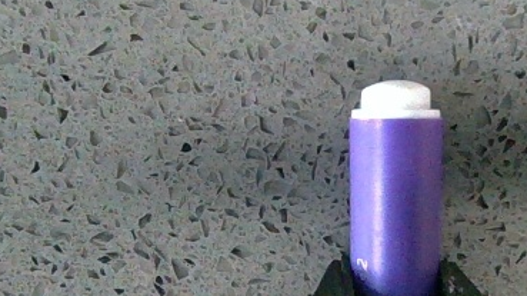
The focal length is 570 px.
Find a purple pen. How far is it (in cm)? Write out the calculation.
Pixel: (396, 126)
Edges: (357, 289), (436, 289)
Apparent size = 436 - 357 = 79 px
Physical size ≈ 1.3 cm
Distance = focal length × physical size / apparent size = 570 × 1.3 / 79 = 9.4 cm
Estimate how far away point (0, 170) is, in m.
0.104
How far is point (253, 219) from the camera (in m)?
0.105
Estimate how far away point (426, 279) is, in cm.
9.0
